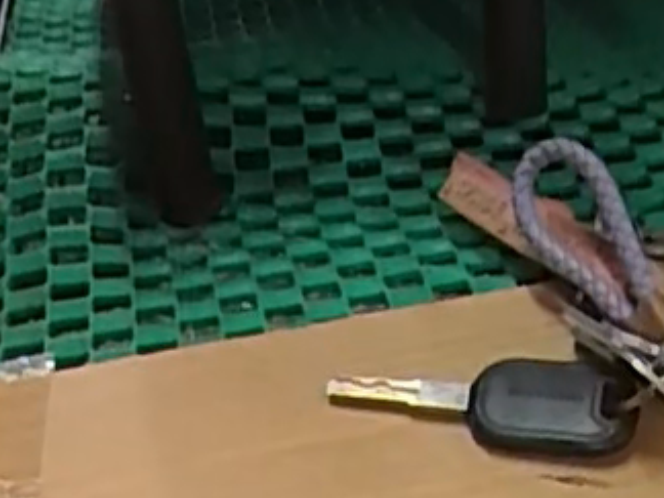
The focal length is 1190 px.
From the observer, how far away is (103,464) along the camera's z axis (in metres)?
0.302

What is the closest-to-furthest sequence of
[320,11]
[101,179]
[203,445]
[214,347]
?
[203,445] → [214,347] → [101,179] → [320,11]

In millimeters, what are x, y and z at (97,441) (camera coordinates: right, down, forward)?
(-60, 49, 309)

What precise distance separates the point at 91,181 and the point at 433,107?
125mm

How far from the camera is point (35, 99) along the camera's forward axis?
435mm

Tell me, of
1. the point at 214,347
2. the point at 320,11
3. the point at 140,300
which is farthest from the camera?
the point at 320,11

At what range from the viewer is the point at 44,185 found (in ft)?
1.347

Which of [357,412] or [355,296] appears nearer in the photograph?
[357,412]

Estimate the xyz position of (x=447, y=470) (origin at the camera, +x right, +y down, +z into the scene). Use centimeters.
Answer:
(2.8, 5.4, 29.0)

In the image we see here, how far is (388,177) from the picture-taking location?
0.420 m

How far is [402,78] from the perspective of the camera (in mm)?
452

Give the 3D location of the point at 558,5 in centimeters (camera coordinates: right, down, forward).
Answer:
(10.3, -11.1, 53.1)

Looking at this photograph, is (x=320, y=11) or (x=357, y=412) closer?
(x=357, y=412)

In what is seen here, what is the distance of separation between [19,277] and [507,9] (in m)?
0.278

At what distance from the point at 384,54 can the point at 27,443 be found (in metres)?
0.233

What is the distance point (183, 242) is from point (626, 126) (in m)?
0.168

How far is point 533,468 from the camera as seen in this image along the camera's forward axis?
0.286 meters

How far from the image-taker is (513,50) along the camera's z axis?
592 millimetres

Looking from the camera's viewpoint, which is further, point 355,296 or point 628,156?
point 628,156

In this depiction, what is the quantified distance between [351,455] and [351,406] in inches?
0.63

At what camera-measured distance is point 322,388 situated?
0.318 metres

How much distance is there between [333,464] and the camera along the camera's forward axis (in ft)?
0.979

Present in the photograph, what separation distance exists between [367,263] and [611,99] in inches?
5.10
